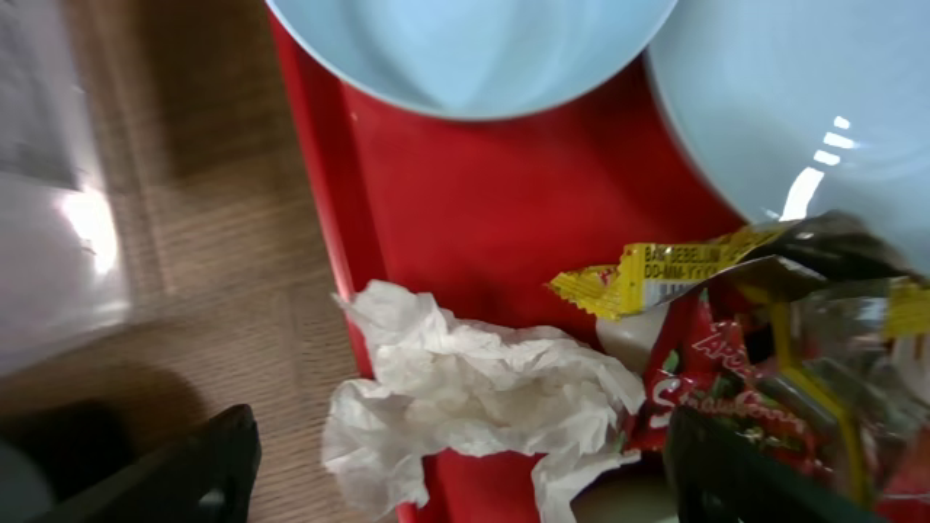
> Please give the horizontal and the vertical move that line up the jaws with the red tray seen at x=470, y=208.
0.2 cm right, 1.6 cm up
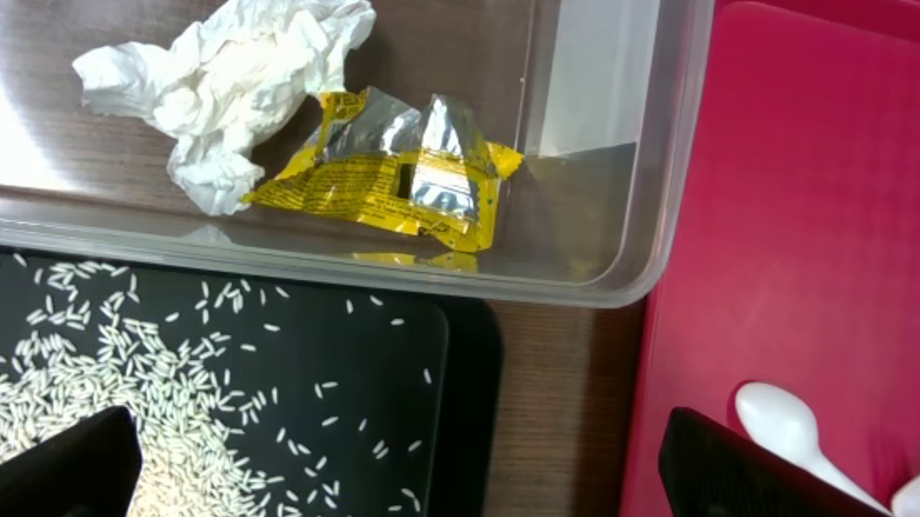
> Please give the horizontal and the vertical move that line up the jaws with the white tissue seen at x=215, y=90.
6.7 cm left, 3.6 cm up
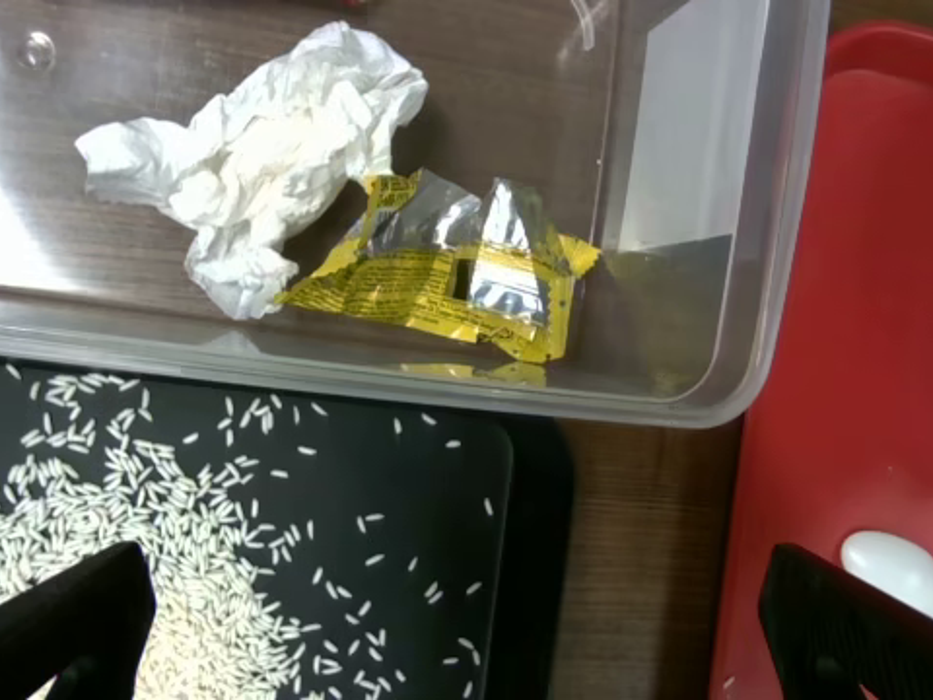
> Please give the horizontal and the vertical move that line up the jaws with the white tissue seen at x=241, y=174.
6.7 cm left, 3.6 cm up
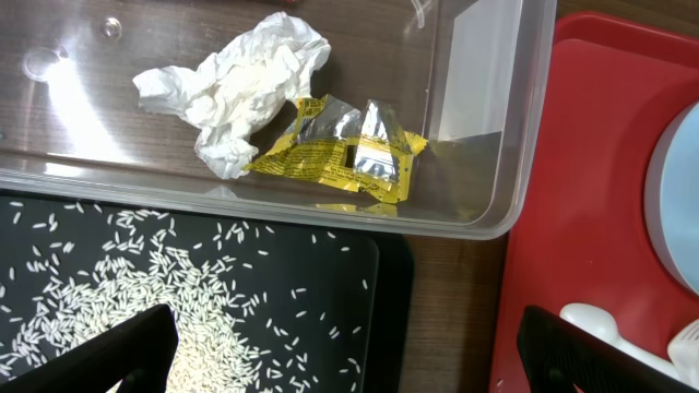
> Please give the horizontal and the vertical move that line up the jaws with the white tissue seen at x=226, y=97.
6.7 cm left, 3.6 cm up
